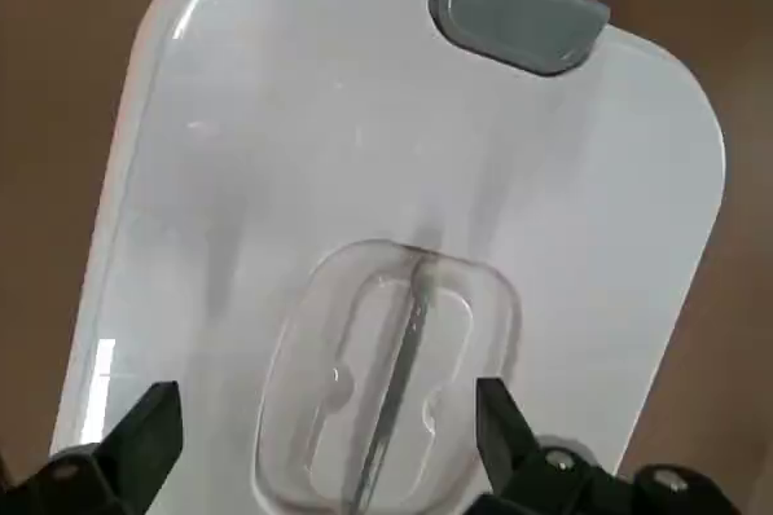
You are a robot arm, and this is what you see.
is it lined up with the lid @ <337, 184> within 4 cm or not
Reply YES or NO.
Answer: NO.
How big a vertical shift, in the end effector's frame, aims the gripper at the grey clip? In centimetres, please. Number only. Use signs: + is up.
Answer: +12.0
Identify whether the grey clip is left or right of the gripper in the image.
Answer: right
How much approach distance remains between the fingertips and the lid @ <337, 184>? In centimetres, please. Number only.
Answer: 3.2
How far in front of the tool tip does the grey clip sit along the gripper's pointing direction, ignoring sideways offset? In centimetres, please. Number only.
Answer: 3.3
